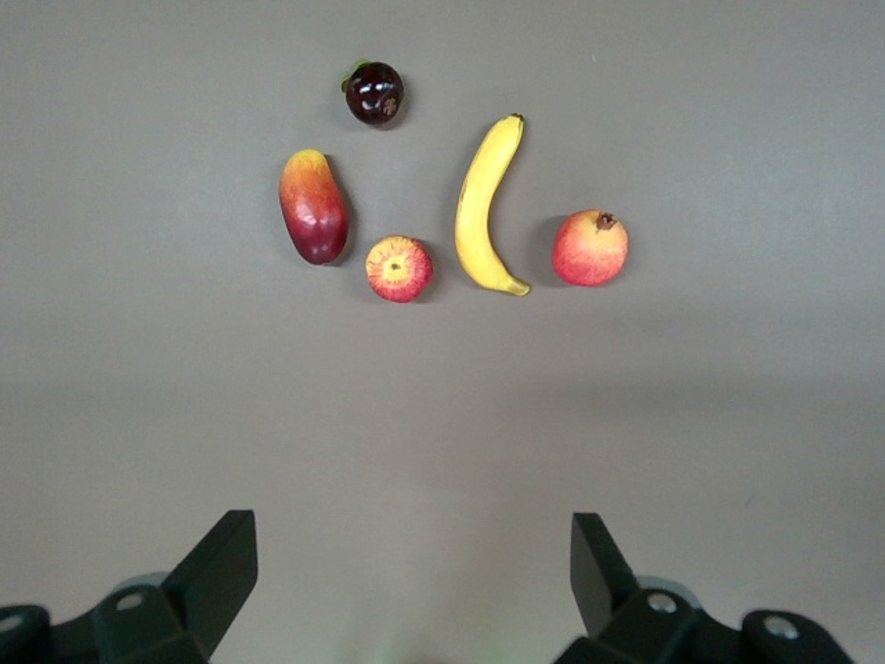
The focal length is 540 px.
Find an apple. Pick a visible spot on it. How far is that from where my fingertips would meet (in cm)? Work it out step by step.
Where the fingertips would meet: at (413, 540), depth ≈ 16.4 cm
Apple: at (591, 242), depth ≈ 53.0 cm
Forward = object depth - fingertip depth = 53.0 - 16.4 = 36.6 cm
Right of the fingertips ≈ 15.3 cm
Down from the fingertips ≈ -15.6 cm
Total distance = sqrt(forward^2 + right^2 + down^2) = sqrt(36.6^2 + 15.3^2 + (-15.6)^2) = 42.6 cm
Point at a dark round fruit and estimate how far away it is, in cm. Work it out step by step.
Position in the image: (374, 89)
Opposite edges: (356, 117), (392, 68)
Span in pixels = sqrt((392 - 356)^2 + (117 - 68)^2) = 61 px
True span ≈ 6.1 cm
Depth = focal length * true span / span in pixels = 540 * 6.1 / 61 = 54.0 cm
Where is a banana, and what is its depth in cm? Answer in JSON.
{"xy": [480, 262], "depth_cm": 57.8}
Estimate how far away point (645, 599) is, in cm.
10.7
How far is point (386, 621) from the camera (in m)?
0.700
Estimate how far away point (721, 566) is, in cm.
65.8
